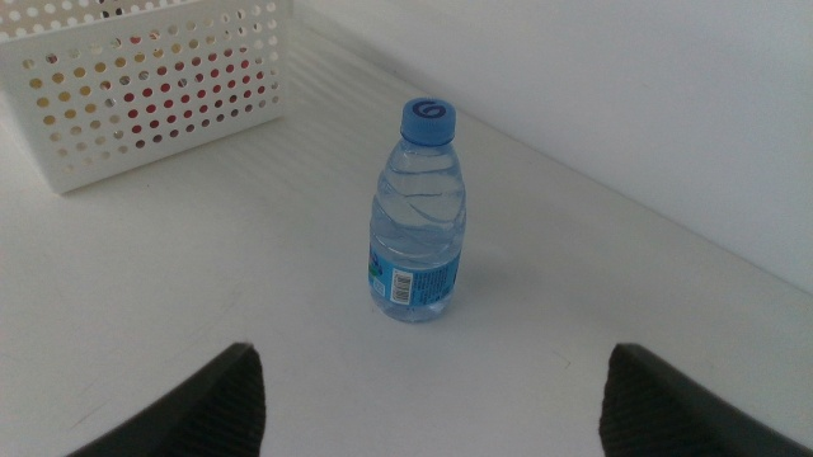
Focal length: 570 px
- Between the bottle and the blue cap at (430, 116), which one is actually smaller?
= blue cap
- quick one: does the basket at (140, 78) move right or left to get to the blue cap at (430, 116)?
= right
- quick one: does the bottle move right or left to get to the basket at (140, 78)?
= left
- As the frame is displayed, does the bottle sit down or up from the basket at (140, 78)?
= down
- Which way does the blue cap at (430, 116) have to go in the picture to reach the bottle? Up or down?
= down
